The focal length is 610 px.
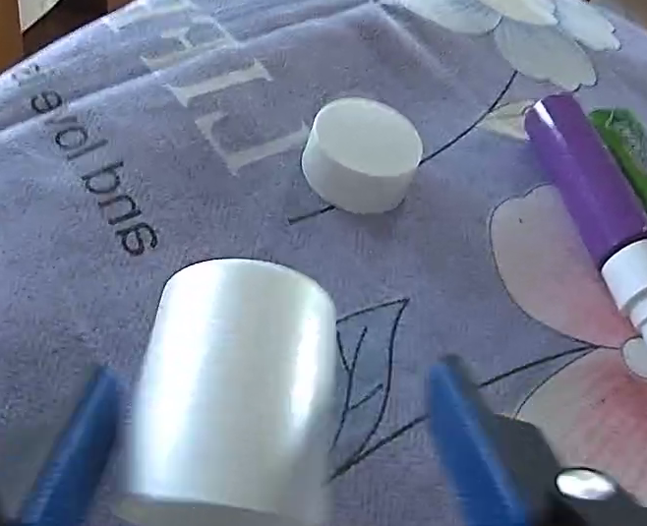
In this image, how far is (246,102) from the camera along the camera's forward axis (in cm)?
18.1

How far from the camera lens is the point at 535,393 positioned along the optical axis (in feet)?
0.495

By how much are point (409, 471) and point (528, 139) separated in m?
0.131

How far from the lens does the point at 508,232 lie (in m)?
0.182

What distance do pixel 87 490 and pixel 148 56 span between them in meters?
0.141

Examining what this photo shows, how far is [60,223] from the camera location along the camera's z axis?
139 mm

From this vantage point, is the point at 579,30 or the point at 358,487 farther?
the point at 579,30

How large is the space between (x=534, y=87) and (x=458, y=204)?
0.087 m

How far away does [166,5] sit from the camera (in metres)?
0.201

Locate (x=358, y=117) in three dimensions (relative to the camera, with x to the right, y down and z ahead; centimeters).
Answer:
(1.1, -4.3, 17.5)

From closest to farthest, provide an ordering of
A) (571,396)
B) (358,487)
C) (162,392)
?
(162,392)
(358,487)
(571,396)

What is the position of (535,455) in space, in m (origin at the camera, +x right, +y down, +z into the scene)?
(0.033, 0.030, 0.086)

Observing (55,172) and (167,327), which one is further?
(55,172)

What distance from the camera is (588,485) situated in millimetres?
78

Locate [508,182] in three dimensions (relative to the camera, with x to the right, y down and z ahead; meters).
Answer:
(0.062, -0.026, 0.195)

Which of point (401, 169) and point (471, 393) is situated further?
point (401, 169)

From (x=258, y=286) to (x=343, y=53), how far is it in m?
0.131

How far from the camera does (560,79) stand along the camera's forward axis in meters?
0.243

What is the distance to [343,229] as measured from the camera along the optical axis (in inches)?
6.56

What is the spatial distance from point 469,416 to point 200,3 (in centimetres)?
17.8

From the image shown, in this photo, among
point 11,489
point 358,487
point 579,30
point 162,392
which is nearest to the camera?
point 11,489

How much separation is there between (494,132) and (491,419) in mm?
138

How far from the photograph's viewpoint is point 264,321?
0.104 m
